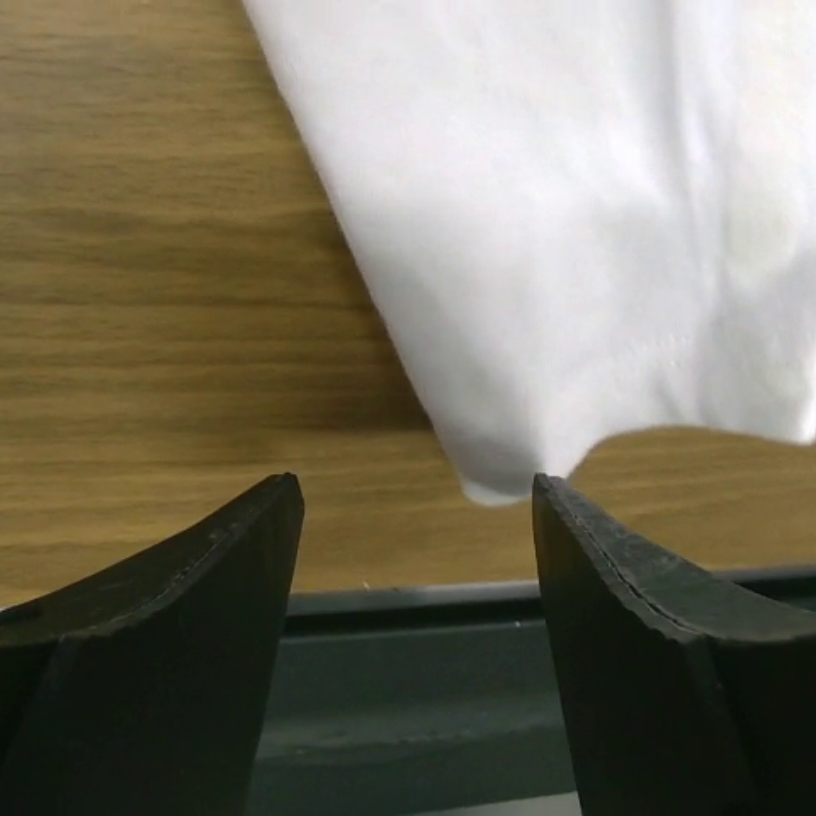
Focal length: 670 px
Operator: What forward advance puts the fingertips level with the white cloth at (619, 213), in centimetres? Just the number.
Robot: 3.2
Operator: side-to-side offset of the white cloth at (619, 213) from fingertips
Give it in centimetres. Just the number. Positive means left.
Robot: -4.1
